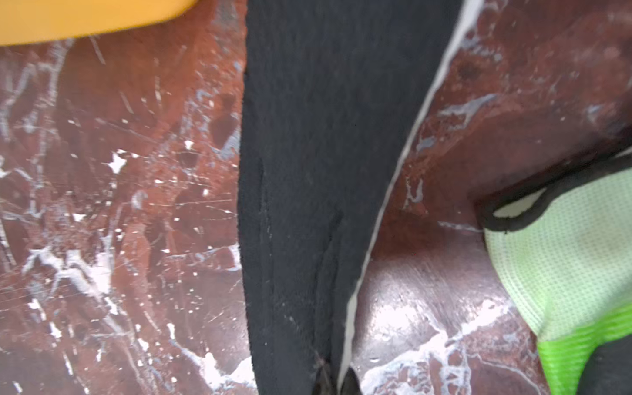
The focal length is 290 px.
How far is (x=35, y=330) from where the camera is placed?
0.762ft

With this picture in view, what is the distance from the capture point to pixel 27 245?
217 mm

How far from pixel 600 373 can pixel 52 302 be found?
0.32 metres

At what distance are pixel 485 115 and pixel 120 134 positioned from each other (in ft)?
0.61

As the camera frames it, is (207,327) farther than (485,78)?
Yes

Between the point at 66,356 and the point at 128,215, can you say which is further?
the point at 66,356

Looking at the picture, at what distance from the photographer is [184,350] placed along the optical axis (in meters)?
0.19

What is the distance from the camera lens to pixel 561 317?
108 millimetres

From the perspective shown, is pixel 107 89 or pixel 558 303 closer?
pixel 558 303

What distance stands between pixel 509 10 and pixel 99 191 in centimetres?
22.5

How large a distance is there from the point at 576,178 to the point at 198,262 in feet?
0.59

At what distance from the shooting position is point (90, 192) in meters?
0.19

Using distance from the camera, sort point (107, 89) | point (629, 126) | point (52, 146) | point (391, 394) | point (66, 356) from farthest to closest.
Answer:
point (66, 356) → point (52, 146) → point (107, 89) → point (391, 394) → point (629, 126)

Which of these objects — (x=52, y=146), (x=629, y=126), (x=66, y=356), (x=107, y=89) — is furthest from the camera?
(x=66, y=356)

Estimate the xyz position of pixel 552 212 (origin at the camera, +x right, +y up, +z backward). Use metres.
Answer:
(0.087, -0.005, -0.102)

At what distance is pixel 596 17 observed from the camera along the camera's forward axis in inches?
3.91

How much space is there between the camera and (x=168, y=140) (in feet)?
0.54

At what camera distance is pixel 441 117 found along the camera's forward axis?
118 mm

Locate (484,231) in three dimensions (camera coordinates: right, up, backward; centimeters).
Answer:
(7.0, -1.3, -11.8)

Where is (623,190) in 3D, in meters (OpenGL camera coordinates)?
(0.106, 0.002, -0.095)

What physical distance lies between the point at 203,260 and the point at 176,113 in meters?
0.07

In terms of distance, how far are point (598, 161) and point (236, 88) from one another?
151 mm

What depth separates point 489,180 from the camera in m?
0.12
